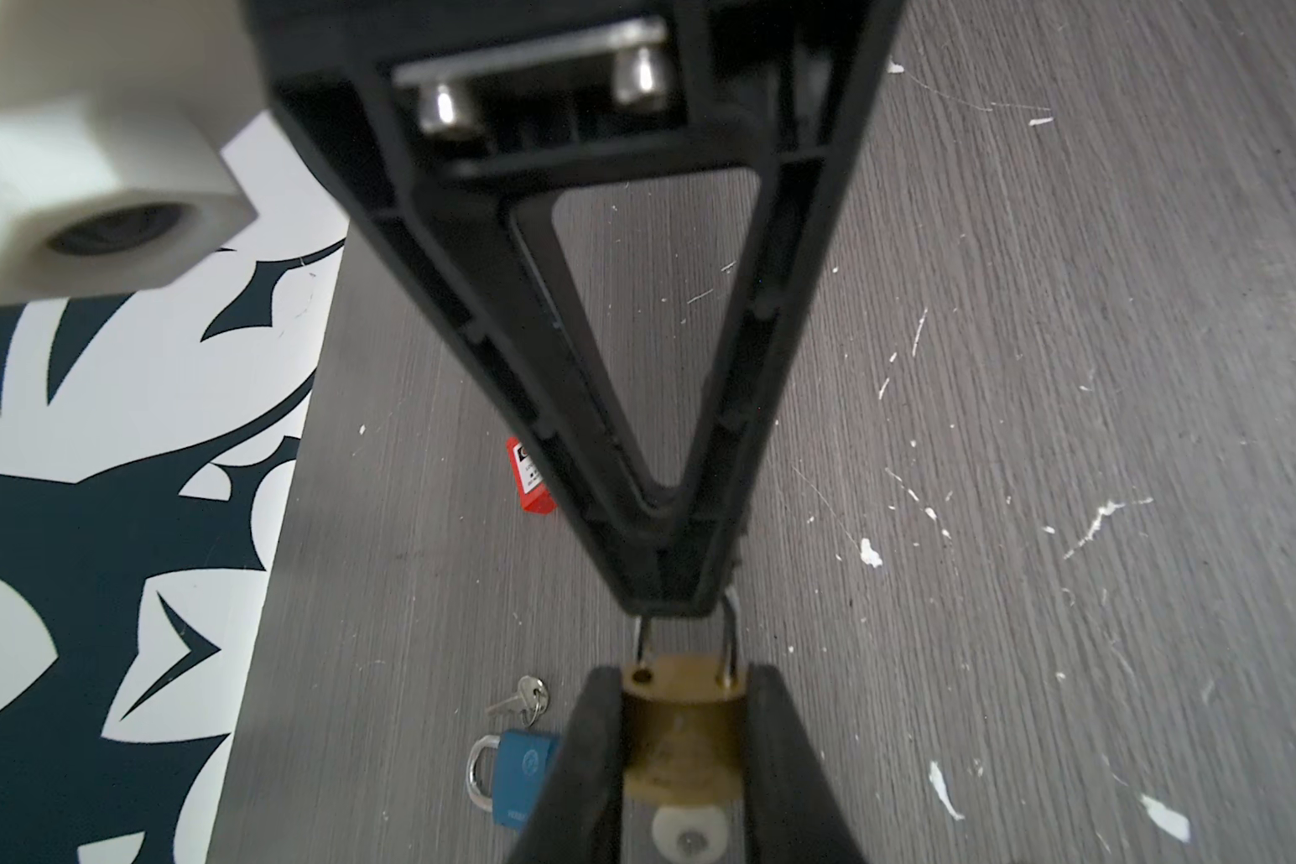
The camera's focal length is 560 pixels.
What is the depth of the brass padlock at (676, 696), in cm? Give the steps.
Actual size ≈ 1.9 cm
Edges: (624, 696), (744, 696)
Apparent size = 744 - 624 = 120 px
Distance from the camera = focal length × actual size / apparent size = 560 × 1.9 / 120 = 8.9 cm
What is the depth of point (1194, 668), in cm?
17.0
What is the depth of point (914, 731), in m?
0.203
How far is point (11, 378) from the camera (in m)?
0.423
